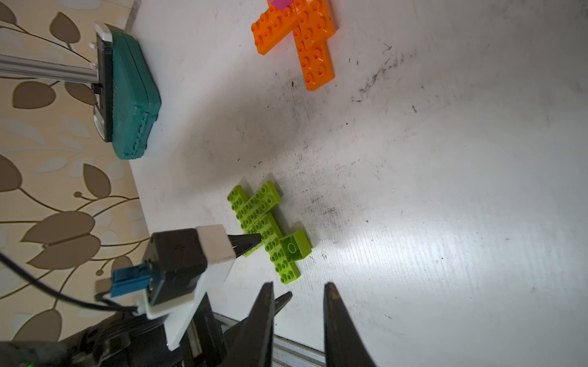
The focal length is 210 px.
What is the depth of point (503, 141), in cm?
15.2
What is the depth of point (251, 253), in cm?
35.1
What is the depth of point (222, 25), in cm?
30.2
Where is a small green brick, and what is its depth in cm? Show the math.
Position in the image: (295, 245)
Edge pixels: (282, 252), (308, 241)
Span in the image = √((308 − 282)² + (252 − 241)²) = 28 px
Real span ≈ 3.8 cm
Distance = focal length × real span ÷ span in the image = 210 × 3.8 ÷ 28 = 28.5 cm
